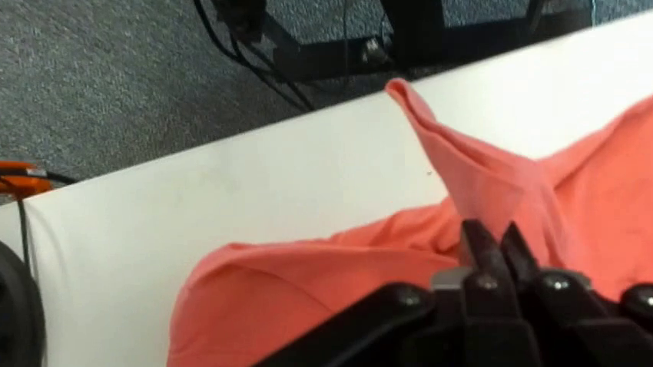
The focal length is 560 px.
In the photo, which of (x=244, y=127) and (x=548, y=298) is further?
(x=244, y=127)

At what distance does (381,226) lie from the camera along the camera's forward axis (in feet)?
1.269

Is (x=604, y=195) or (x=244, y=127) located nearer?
(x=604, y=195)

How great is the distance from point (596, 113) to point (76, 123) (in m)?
1.308

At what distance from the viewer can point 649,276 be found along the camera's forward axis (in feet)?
1.153

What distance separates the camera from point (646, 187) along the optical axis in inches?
13.67

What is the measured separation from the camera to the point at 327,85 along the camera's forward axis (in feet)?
4.117

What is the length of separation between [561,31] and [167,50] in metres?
0.875

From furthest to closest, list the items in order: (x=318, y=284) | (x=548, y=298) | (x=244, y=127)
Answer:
(x=244, y=127) > (x=318, y=284) > (x=548, y=298)

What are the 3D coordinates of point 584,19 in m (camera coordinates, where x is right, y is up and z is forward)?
(0.491, 0.313, 1.032)

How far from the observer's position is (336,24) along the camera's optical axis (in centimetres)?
119.6

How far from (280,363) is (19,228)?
1.507 ft

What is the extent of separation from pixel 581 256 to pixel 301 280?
0.636ft

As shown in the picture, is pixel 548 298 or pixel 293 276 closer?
pixel 548 298

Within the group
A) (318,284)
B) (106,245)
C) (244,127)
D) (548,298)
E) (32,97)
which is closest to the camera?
(548,298)

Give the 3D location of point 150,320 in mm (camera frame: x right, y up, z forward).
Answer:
(-135, -106, 451)

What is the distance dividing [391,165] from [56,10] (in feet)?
4.296

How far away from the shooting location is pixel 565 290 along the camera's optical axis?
4.70 inches

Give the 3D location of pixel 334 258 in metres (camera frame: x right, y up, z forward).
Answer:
(0.006, -0.053, 0.397)

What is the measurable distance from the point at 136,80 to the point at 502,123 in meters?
1.159

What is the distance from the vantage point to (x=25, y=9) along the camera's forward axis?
146.2 centimetres

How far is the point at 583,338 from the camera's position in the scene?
3.76 inches

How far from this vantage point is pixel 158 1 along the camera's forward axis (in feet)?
4.471
